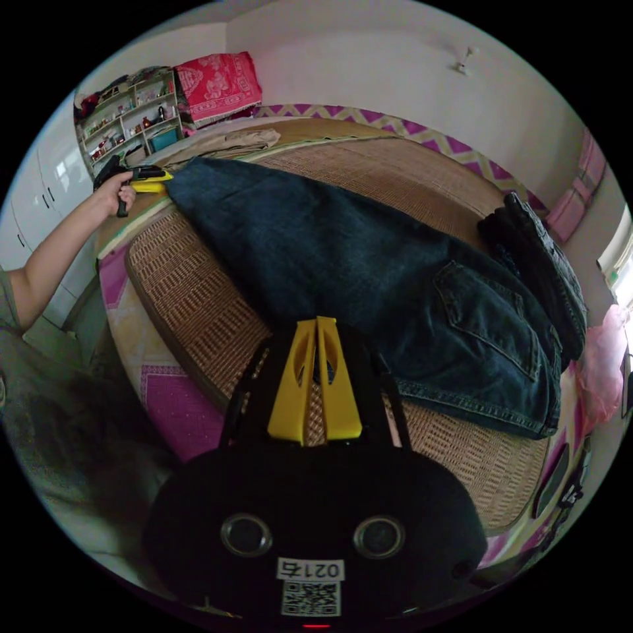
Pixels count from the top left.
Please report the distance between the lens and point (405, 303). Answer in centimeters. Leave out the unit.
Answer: 21
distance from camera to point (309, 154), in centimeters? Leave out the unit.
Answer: 47
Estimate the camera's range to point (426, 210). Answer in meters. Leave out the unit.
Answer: 0.35
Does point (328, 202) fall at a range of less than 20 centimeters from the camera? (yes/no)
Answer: No
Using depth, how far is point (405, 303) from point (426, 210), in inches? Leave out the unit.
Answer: 12
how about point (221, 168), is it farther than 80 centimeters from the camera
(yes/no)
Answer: No
